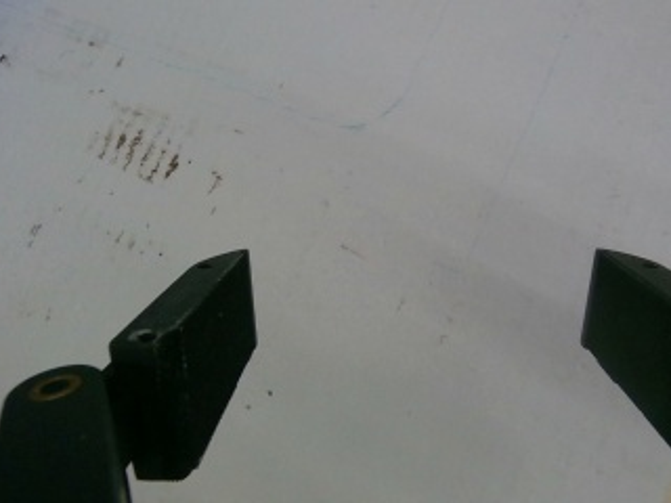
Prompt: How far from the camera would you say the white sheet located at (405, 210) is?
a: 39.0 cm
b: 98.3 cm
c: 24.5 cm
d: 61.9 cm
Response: c

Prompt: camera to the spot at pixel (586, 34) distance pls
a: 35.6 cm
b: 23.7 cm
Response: b

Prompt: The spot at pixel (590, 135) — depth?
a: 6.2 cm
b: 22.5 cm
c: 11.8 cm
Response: b

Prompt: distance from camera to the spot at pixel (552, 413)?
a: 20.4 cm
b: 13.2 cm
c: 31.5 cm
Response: a

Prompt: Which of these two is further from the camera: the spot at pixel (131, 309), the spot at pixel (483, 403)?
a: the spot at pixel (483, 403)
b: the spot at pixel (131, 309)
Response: b

